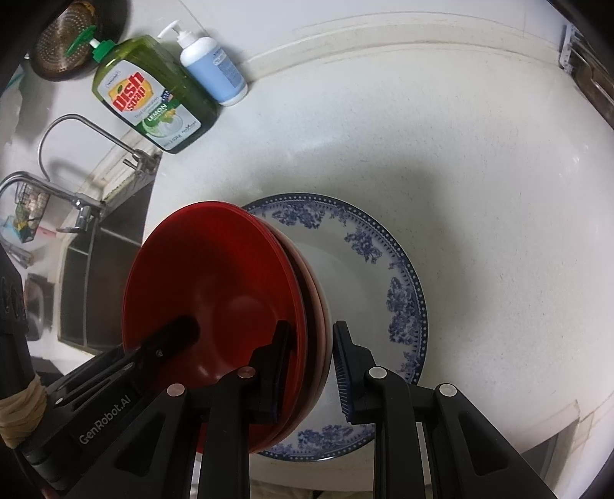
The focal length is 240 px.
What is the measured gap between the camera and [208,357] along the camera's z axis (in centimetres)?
14.8

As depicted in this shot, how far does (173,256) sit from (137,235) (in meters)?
0.573

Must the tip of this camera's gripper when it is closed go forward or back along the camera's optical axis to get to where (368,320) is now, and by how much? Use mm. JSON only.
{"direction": "forward", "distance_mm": 30}

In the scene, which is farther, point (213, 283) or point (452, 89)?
point (452, 89)

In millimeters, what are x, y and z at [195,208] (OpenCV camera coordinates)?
(-61, -30, 113)

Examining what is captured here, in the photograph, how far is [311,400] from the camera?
0.290ft

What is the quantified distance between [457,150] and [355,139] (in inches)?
4.15

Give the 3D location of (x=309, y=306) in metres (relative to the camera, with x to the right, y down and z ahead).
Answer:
(0.000, 0.016, 0.093)

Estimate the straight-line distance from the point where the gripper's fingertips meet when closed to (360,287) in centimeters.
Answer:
5.5

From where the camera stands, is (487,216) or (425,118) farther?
(425,118)

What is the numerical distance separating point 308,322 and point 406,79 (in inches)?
12.44

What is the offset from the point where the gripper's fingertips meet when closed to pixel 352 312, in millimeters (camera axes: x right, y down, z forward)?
(29, -2, 37)

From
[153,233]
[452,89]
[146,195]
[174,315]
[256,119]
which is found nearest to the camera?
[153,233]

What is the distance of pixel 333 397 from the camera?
14.7 cm

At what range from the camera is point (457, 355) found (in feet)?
0.470

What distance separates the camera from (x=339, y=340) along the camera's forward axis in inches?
3.84

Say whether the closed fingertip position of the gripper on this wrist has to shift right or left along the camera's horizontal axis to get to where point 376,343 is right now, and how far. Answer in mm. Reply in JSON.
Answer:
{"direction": "right", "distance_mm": 44}

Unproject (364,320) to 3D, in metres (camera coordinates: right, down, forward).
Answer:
(0.038, 0.039, 0.160)

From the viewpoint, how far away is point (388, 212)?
0.187 m

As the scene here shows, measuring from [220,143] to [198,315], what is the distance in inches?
9.76

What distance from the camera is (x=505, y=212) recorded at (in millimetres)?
152

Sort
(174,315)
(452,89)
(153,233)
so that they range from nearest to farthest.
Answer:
(153,233), (174,315), (452,89)

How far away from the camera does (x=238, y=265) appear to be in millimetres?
144

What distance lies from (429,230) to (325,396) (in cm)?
15.0

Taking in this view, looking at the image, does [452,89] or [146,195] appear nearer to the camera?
[452,89]

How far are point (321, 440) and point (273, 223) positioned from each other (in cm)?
17.6

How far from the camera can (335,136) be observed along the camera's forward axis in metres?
0.224
